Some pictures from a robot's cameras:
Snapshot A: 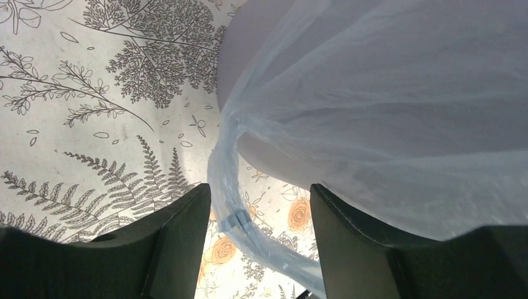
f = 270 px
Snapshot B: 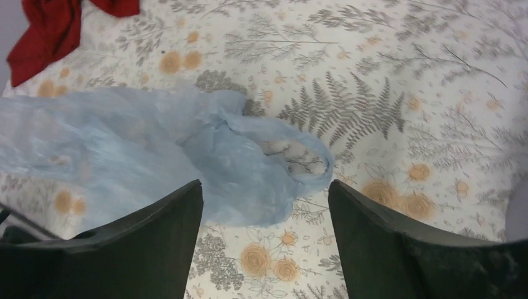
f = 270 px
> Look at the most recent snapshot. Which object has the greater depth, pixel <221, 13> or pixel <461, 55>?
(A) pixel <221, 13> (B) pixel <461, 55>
(A)
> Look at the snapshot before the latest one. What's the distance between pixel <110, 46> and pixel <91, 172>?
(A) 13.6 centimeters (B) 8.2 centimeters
(B)
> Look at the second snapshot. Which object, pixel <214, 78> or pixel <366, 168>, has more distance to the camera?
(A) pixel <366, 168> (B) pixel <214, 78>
(B)
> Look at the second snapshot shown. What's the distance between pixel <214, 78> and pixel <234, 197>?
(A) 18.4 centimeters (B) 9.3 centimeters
(A)
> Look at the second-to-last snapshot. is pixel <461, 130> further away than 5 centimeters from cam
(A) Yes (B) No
(A)
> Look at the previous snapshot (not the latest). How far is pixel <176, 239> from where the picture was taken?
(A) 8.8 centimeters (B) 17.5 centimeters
(A)
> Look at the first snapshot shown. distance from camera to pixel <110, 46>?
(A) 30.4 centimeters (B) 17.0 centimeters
(B)
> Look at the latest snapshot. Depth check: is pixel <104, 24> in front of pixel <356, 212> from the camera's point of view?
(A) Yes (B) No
(B)
